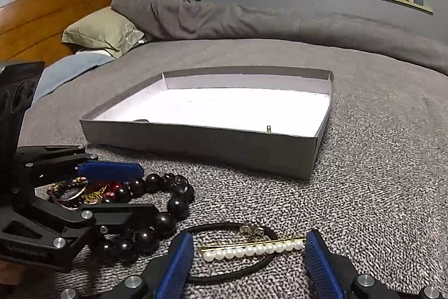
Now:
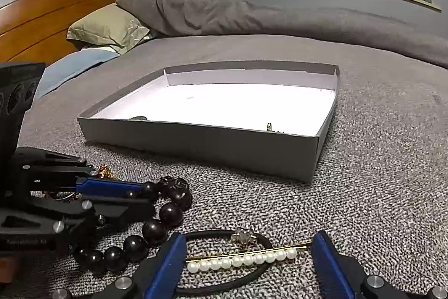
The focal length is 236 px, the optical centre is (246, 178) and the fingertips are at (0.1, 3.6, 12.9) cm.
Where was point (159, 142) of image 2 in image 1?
[162, 143]
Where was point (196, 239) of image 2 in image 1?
[207, 230]
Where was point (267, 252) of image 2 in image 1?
[275, 242]
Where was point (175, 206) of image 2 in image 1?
[182, 199]
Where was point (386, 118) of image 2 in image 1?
[377, 120]
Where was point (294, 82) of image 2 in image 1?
[290, 87]
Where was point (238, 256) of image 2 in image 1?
[249, 246]
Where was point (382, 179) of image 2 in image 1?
[374, 177]
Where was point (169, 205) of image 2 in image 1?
[176, 198]
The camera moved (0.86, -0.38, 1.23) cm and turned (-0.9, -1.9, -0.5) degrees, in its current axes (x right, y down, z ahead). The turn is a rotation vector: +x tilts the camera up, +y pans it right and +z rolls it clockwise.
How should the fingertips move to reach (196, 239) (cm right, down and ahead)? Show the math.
In image 1: (207, 230)
Lens distortion: small
With the camera's turn undone = (207, 230) rotated by (0.9, 1.9, 0.5) degrees = (215, 226)
Shift in x = 215 - 196 = 19 px
Pixels from centre = 215 - 246 = -31 px
Depth = (focal length * move right - pixels from centre * move ahead) / shift = (236 * 0.86 - (-31) * 1.23) / 19 = (202.96 - (-38.13)) / 19 = 241.09 / 19 = 12.7 cm
Right of the camera ≈ -2.8 cm
Down from the camera ≈ 3.4 cm
Offset = (right, down, depth) - fingertips = (-2.8, 3.4, 12.7) - (0.1, 3.6, 12.9) = (-2.9, -0.2, -0.2) cm
Would the fingertips close on that exact spot? maybe
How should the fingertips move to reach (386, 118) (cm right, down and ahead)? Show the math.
In image 1: (377, 120)
Lens distortion: too large to triangulate
Estimated depth ≈ 23.1 cm
Right of the camera ≈ 16.2 cm
Down from the camera ≈ -7.0 cm
Offset = (right, down, depth) - fingertips = (16.2, -7.0, 23.1) - (0.1, 3.6, 12.9) = (16.1, -10.6, 10.2) cm
Would the fingertips close on that exact spot? no
